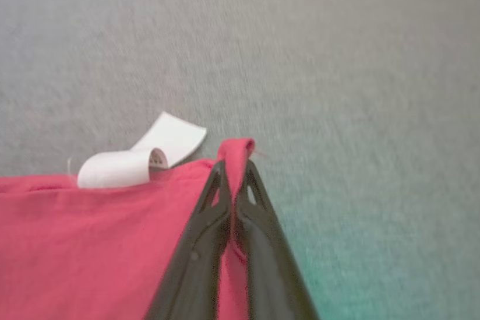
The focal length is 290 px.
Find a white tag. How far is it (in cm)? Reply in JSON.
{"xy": [114, 169], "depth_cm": 11.2}
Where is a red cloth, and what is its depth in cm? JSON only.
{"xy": [3, 254], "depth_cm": 10.6}
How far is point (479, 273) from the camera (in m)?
0.12
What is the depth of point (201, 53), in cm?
17.1
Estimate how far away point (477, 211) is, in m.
0.13
